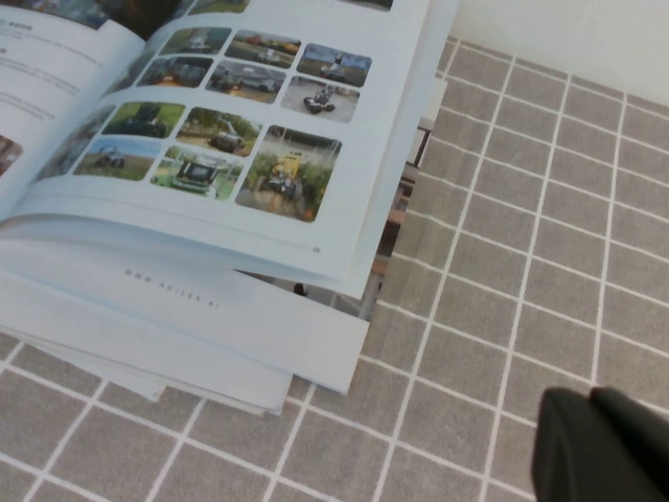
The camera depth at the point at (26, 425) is 11.9 inches.
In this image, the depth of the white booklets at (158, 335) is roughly 13.1 inches.
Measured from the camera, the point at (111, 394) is 12.5 inches away.
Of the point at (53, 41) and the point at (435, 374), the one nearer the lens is the point at (435, 374).
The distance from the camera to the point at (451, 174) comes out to 17.5 inches.
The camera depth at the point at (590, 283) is 16.0 inches.
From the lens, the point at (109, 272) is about 13.6 inches away.
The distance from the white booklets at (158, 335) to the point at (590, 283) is 10.5 inches.
